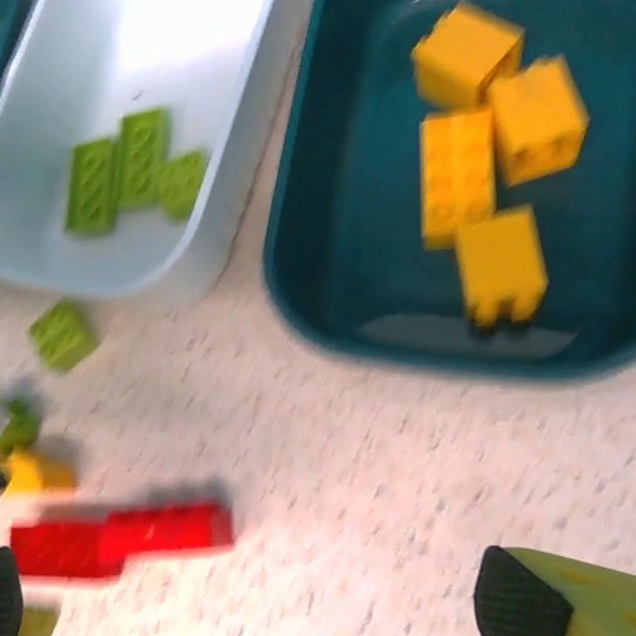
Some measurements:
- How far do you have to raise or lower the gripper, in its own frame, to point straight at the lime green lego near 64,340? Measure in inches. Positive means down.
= 2.7
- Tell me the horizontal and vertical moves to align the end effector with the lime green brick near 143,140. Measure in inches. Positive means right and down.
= -2.6, -1.4
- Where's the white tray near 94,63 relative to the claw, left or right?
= left
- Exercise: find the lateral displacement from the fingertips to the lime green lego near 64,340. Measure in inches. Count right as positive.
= -4.2
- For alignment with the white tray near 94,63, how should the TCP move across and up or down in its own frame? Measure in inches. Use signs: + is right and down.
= -4.1, -3.2
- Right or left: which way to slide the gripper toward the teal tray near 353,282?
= right
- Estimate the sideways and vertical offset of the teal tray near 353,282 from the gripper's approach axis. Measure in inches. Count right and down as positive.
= 2.3, 1.0
